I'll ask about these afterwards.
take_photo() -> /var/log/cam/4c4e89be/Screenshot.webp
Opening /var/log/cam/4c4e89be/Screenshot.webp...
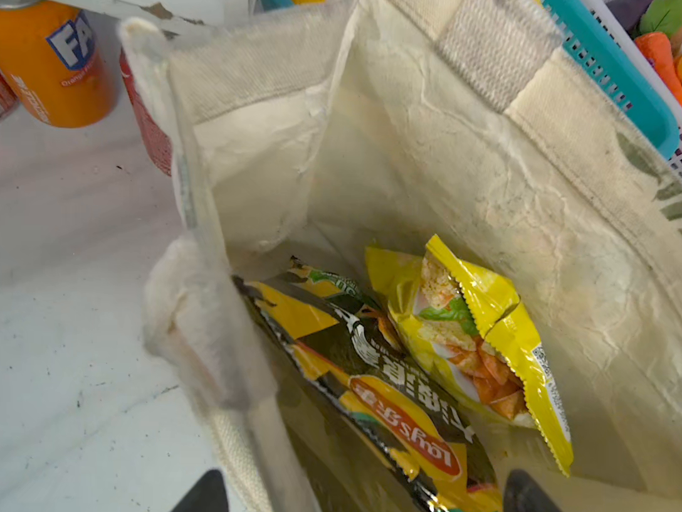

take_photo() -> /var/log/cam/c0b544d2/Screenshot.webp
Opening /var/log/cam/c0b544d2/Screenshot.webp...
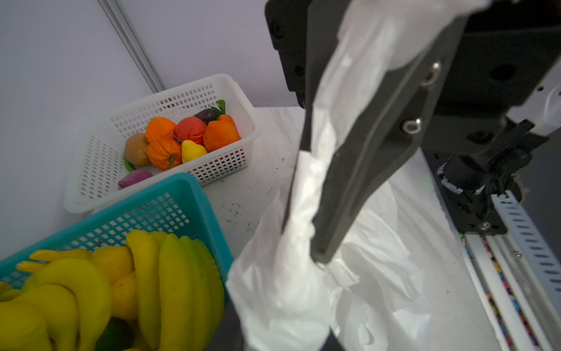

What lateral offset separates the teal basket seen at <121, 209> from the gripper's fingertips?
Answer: Looks like 9.2 inches left.
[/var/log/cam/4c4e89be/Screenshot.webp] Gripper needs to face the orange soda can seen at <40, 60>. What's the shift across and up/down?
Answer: Approximately 8.0 inches left and 2.8 inches up.
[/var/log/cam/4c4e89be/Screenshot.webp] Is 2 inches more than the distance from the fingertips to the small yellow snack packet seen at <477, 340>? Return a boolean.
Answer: False
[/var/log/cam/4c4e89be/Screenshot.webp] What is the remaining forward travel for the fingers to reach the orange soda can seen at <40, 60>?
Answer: Roughly 9.0 inches.
